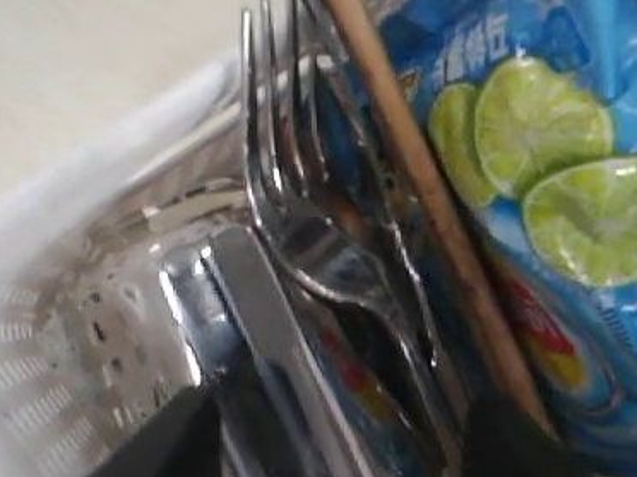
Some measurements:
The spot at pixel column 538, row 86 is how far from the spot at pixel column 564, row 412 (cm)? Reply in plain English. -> The direct distance between the spot at pixel column 564, row 412 and the spot at pixel column 538, row 86 works out to 8.2 cm.
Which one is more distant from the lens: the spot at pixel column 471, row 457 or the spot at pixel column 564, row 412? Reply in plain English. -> Of the spot at pixel column 471, row 457 and the spot at pixel column 564, row 412, the more remote from the camera is the spot at pixel column 564, row 412.
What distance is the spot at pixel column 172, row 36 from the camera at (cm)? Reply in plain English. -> From where the picture was taken, the spot at pixel column 172, row 36 is about 23.5 cm away.
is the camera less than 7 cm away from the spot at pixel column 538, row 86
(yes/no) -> No.
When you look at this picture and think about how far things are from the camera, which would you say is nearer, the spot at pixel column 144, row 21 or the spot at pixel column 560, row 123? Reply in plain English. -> The spot at pixel column 144, row 21 and the spot at pixel column 560, row 123 differ in depth, and the closer of them is the spot at pixel column 560, row 123.
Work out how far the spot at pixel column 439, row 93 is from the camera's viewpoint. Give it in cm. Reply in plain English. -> The range from the camera to the spot at pixel column 439, row 93 is 15.5 cm.
